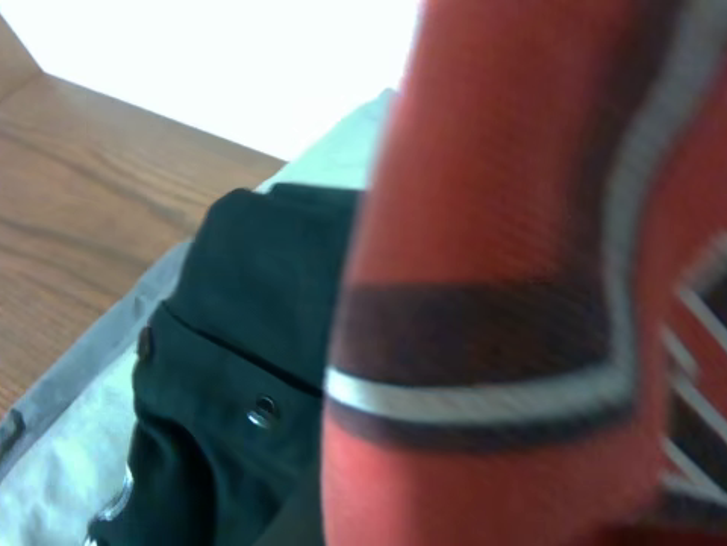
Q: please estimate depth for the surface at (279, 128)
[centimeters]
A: 34.6 cm
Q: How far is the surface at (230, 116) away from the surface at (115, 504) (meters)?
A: 0.281 m
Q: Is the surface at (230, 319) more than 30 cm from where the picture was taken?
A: nope
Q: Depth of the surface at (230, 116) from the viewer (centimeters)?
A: 36.6 cm
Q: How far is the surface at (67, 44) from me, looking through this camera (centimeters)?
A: 40.4 cm
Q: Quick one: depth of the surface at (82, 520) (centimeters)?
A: 17.1 cm
